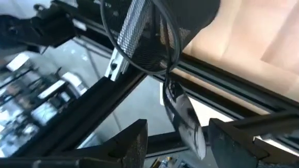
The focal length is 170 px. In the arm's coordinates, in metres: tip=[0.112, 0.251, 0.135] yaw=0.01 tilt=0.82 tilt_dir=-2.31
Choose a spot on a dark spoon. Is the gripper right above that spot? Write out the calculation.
Dark spoon: at (182, 120)
Going straight down, the gripper lands at: (254, 23)
Gap right in the image ≈ -0.003 m
Gap up in the image ≈ -0.013 m
Image right, in the arm's axes = (cos(yaw), sin(yaw)) = (cos(0.01), sin(0.01)) = (1.000, 0.010)
Image up, in the arm's axes = (-sin(yaw), cos(yaw)) = (-0.010, 1.000)
Move = gap right × image right + gap up × image up = -0.003 × (1.000, 0.010) + (-0.013) × (-0.010, 1.000) = (-0.003, -0.013) m
Target = tip + move = (0.112, 0.251) + (-0.003, -0.013) = (0.109, 0.238) m
Length of the move = √((-0.003)² + (-0.013)²) = 0.013 m
Lined up (within 0.02 m)? 0.013 < 0.02, so yes
